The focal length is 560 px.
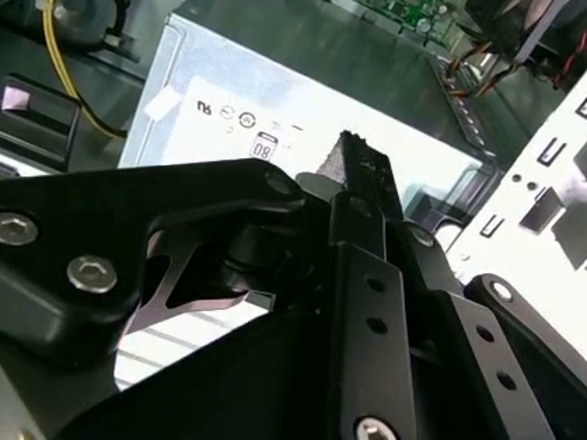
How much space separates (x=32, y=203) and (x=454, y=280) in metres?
0.080

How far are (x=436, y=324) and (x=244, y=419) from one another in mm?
40

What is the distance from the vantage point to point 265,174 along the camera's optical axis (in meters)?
0.119

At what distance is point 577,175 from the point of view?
1.278 ft

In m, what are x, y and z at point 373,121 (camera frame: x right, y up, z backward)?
(0.031, 0.038, -0.215)

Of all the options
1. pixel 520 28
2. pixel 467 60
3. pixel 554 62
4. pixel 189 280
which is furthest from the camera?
pixel 467 60

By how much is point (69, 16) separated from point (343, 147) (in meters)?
0.268

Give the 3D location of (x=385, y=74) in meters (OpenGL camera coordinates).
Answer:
(0.044, 0.068, -0.258)

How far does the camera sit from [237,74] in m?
0.208

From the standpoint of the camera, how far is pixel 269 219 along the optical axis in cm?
11.5

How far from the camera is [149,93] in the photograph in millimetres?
214

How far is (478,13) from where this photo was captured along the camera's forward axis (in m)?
0.256

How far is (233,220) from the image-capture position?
0.110m

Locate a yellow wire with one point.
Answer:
[49,24]

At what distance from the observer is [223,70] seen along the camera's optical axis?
8.17 inches

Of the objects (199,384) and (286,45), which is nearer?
(199,384)

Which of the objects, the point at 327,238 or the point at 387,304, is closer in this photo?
the point at 387,304

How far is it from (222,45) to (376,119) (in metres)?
0.064
